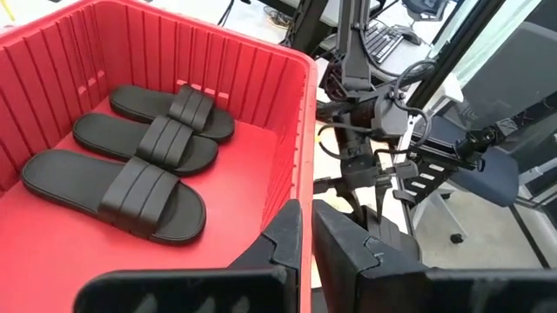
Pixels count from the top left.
<question>By what amount is the spot at pixel (487, 117) deeper than the spot at pixel (291, 37) in metres?</question>
<answer>1.103</answer>
<question>Is the spot at pixel (534, 190) less than 5m from the camera? (yes/no)</question>
<answer>yes</answer>
<question>The spot at pixel (9, 210) — depth in metres?</question>
<answer>0.392</answer>
<question>Looking at this photo, what's the depth of the spot at pixel (461, 213) in metres?</question>
<answer>2.069</answer>
<question>Estimate the camera's range to the spot at pixel (157, 212). Report lengths in metres.</question>
<answer>0.407</answer>
<question>camera to the spot at pixel (32, 196) distance pls
Report lengths in metres.</question>
<answer>0.416</answer>
